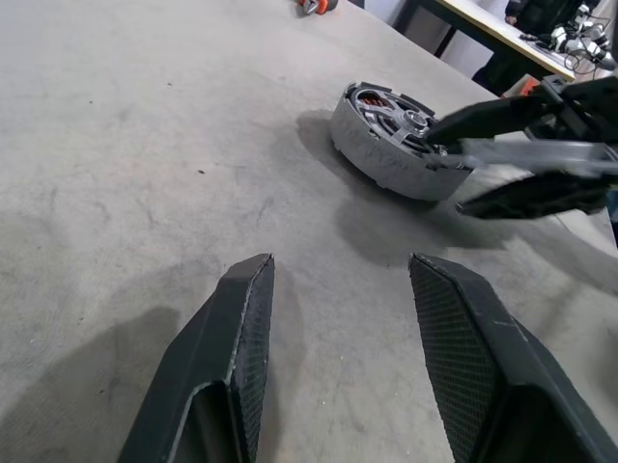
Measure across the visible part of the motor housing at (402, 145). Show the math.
Real span: about 8.6 cm
Opposite edges: (341, 96), (456, 189)
Apparent span = sqrt((456 - 341)^2 + (189 - 96)^2) = 148 px
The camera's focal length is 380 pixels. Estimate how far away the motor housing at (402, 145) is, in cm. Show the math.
Depth = focal length * real span / apparent span = 380 * 8.6 / 148 = 22.1 cm
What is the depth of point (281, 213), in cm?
16.9
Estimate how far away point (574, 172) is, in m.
0.179
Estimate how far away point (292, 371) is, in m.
0.118
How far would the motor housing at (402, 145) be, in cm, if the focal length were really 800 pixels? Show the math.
Depth = focal length * real span / apparent span = 800 * 8.6 / 148 = 46.5 cm
